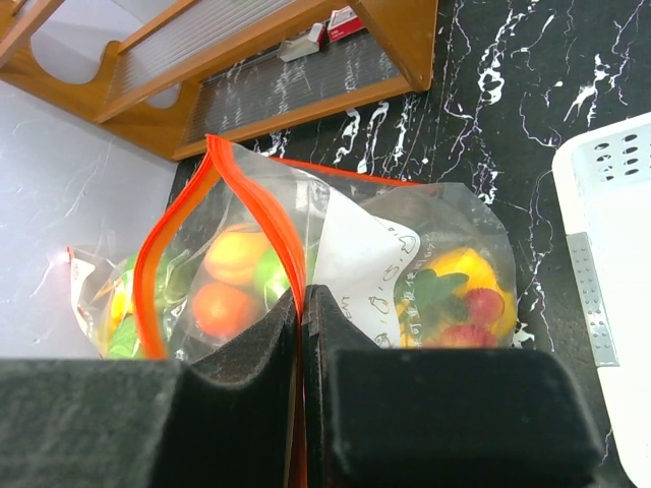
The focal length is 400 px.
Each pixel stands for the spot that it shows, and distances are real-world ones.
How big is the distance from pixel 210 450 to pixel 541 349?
32.5cm

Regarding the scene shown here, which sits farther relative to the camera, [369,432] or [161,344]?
[161,344]

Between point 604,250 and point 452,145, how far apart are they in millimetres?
172

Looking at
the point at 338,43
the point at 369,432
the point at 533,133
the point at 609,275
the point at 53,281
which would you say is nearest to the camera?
the point at 369,432

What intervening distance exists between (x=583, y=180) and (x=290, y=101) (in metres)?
0.421

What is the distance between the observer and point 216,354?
0.082 m

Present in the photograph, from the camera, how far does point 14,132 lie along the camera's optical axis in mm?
571

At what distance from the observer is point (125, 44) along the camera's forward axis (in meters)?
0.626

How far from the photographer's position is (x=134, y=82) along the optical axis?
578 millimetres

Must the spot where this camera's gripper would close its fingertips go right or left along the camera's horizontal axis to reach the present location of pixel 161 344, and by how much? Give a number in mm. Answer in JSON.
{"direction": "left", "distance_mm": 74}

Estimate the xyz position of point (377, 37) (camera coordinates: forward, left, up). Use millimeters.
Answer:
(368, -48, 195)

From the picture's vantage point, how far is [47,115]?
0.601 m

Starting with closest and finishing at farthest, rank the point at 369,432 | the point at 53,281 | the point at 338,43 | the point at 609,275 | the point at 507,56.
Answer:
1. the point at 369,432
2. the point at 609,275
3. the point at 507,56
4. the point at 338,43
5. the point at 53,281

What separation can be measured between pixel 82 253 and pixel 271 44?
0.445 metres

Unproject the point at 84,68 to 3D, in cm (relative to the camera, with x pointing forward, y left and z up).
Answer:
(61.8, 37.7, 28.0)

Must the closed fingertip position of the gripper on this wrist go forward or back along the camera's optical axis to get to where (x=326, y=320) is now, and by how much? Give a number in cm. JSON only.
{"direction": "back", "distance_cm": 4.4}

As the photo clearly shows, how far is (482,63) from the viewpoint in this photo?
412 millimetres

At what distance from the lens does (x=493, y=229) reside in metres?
0.350

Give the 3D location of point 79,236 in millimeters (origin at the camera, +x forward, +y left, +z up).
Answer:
(642, 399, 18)

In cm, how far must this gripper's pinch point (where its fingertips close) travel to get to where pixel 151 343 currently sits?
9.6

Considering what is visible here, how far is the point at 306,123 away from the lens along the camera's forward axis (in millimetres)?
553

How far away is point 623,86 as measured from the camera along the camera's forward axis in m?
0.325

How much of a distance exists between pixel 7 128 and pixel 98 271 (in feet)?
0.782

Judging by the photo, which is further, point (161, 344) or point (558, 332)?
point (558, 332)

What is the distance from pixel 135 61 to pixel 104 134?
0.464 ft

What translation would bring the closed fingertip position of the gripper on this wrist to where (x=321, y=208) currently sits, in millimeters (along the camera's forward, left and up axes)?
(31, -6, 34)
